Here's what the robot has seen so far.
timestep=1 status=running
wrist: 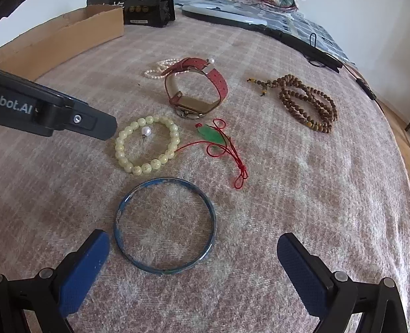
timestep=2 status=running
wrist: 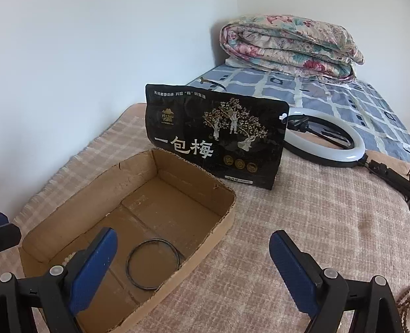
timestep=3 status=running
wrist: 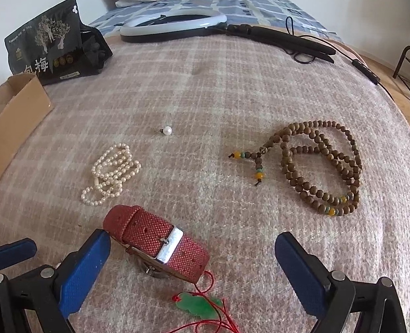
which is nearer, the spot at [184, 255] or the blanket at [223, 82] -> spot at [184, 255]
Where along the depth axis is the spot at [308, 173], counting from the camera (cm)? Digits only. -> 16.0
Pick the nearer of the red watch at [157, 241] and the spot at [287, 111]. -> red watch at [157, 241]
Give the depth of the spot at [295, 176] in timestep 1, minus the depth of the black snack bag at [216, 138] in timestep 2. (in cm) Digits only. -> -14.4
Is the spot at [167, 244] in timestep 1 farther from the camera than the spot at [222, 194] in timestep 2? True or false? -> False
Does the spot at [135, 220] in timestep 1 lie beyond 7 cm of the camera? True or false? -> True
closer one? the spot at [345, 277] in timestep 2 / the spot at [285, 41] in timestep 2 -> spot at [345, 277] in timestep 2
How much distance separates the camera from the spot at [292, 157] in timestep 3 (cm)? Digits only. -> 17.0
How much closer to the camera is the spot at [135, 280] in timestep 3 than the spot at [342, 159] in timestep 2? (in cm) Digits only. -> 21.9
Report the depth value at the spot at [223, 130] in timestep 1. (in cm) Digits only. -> 19.0
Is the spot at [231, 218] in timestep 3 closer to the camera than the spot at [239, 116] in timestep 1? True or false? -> True
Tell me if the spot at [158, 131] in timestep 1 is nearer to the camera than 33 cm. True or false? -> True
